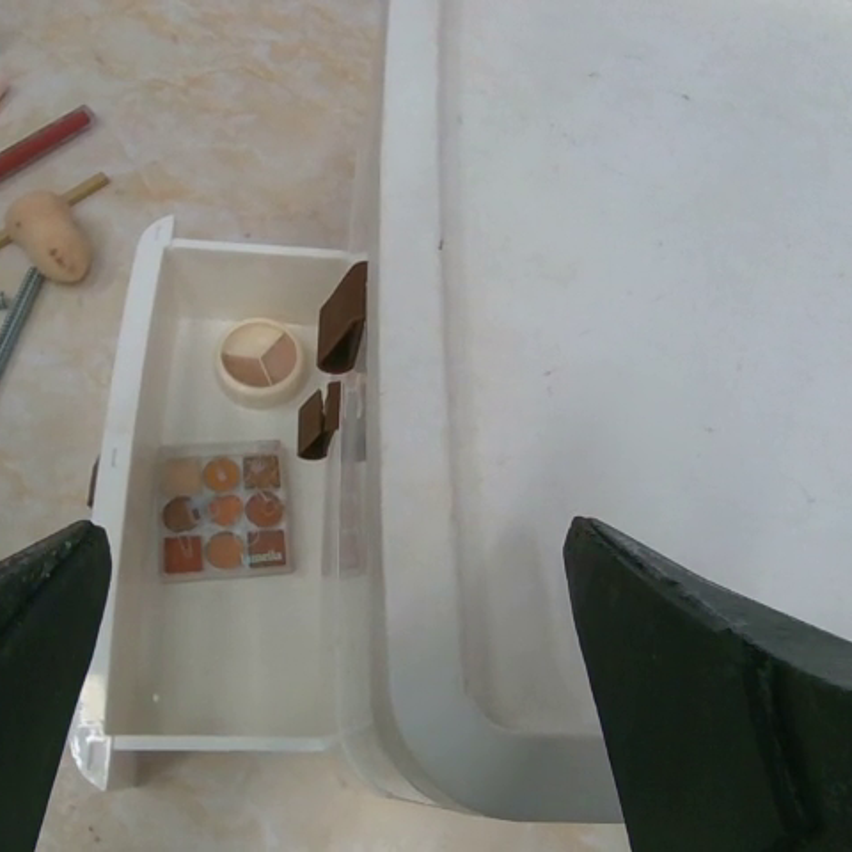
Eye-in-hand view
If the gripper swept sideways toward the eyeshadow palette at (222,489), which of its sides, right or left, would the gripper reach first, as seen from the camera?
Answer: Right.
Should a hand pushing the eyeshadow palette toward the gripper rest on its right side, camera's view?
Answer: No.
